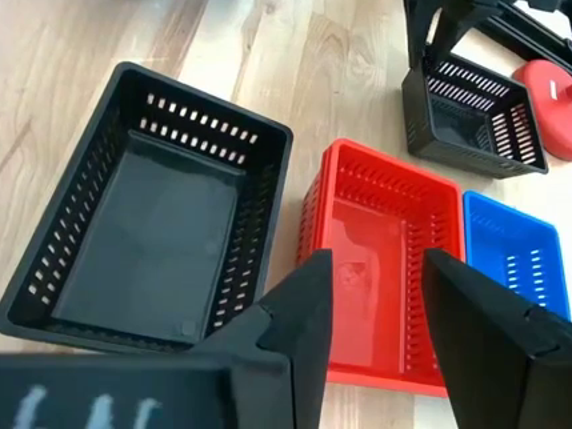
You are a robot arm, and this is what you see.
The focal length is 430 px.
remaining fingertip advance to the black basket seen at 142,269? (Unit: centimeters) Approx. 13.0 cm.
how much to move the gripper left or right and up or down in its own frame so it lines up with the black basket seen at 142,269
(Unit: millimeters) It's 128 mm to the left and 80 mm down in the gripper's frame.
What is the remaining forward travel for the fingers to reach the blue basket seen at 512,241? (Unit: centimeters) The blue basket seen at 512,241 is 26.2 cm ahead.
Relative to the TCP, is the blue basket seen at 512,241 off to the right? Yes.
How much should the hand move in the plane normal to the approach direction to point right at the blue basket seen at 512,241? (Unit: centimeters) To line the gripper up with the blue basket seen at 512,241 in its own frame, it should move 15.2 cm to the right and 12.9 cm down.
